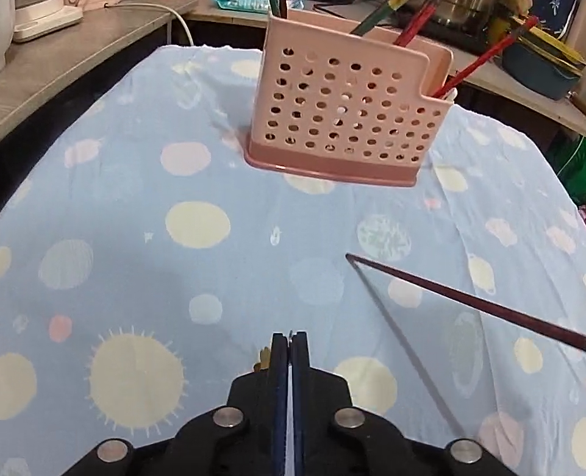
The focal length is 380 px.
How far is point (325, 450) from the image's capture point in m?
0.070

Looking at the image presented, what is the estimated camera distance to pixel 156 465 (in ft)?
0.214

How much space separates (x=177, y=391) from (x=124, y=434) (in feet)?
0.142

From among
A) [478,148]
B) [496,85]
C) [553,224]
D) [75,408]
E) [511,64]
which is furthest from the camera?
[511,64]

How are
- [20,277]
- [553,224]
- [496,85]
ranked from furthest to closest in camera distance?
[496,85]
[553,224]
[20,277]

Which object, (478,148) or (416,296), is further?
(478,148)

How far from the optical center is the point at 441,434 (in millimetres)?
212

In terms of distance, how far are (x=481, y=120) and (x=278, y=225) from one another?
462mm

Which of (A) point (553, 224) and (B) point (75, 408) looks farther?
(A) point (553, 224)

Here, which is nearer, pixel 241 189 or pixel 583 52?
pixel 241 189

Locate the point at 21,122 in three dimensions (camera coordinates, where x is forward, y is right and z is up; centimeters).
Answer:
(32.1, -30.0, 13.0)

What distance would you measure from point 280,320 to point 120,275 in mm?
120

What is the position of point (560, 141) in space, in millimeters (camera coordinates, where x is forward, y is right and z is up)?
(850, 768, 282)

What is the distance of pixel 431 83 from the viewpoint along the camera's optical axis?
0.352 m

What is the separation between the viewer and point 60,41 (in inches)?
17.62

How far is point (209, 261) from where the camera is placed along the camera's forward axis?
0.902ft

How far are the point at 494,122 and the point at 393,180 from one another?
1.173ft

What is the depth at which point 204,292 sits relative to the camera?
0.257 meters

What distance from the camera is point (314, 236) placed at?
310mm

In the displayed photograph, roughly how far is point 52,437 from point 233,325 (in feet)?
0.471

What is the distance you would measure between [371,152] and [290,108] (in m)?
0.092

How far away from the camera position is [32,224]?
0.867 feet

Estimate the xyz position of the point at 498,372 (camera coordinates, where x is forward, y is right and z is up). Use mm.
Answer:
(249, 161, -104)
